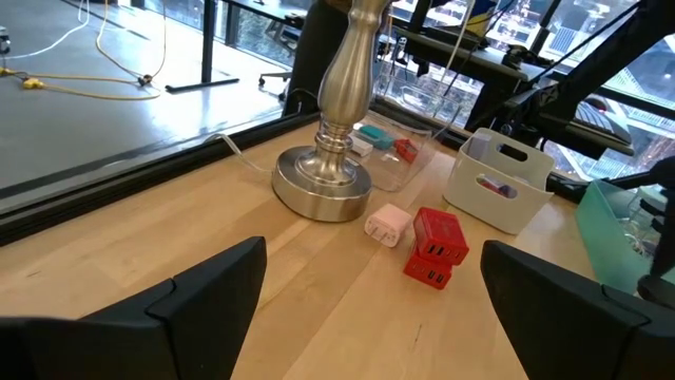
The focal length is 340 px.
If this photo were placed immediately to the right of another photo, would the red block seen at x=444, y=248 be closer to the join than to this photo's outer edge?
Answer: no
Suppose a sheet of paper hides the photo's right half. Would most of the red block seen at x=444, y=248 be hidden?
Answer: yes
